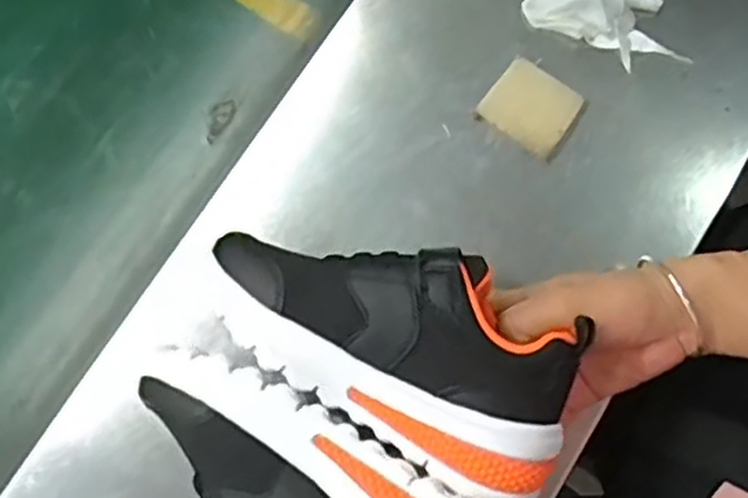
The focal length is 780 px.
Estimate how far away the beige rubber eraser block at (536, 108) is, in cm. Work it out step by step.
Endpoints: (495, 82), (567, 133)
True span ~ 5.5 cm
Apparent span = sqrt((567 - 495)**2 + (133 - 82)**2) = 88 px
Distance = focal length * true span / apparent span = 780 * 5.5 / 88 = 48.8 cm
